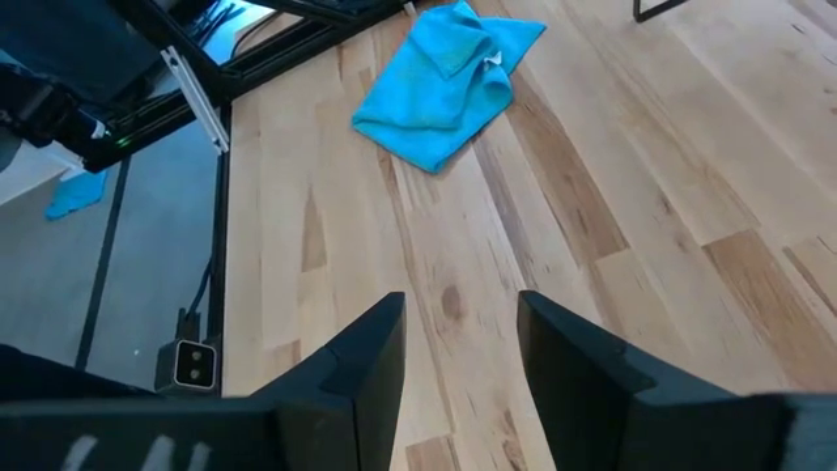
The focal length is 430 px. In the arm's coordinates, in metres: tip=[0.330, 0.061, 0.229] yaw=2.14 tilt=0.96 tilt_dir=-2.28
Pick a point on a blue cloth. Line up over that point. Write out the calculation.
Blue cloth: pixel (440, 92)
Going straight down, the gripper lands at: (571, 425)
Error right in the image ≈ -0.084 m
Error up in the image ≈ 0.353 m
Image right, in the arm's axes = (cos(yaw), sin(yaw)) = (cos(2.14), sin(2.14)) = (-0.539, 0.842)
Image up, in the arm's axes = (-sin(yaw), cos(yaw)) = (-0.842, -0.539)
Move = error right × image right + error up × image up = -0.084 × (-0.539, 0.842) + 0.353 × (-0.842, -0.539) = (-0.252, -0.261) m
Target = tip + move = (0.330, 0.061) + (-0.252, -0.261) = (0.078, -0.200) m
Length of the move = √((-0.252)² + (-0.261)²) = 0.363 m
Lined up to begin with (within 0.02 m)? 0.363 ≥ 0.02, so no
